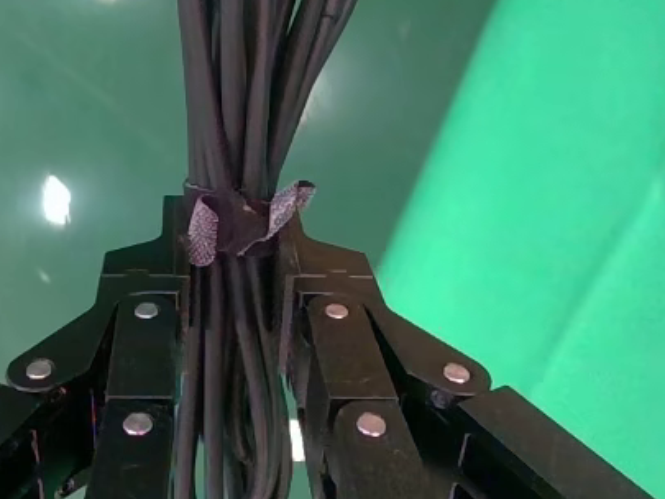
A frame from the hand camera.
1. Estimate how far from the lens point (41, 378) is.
102 millimeters
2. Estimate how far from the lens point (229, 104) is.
136 millimeters
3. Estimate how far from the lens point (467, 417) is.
108 millimeters
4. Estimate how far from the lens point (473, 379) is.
115 millimeters
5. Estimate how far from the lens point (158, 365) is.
106 millimeters
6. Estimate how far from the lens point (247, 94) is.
137 millimeters
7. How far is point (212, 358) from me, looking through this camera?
150 millimeters
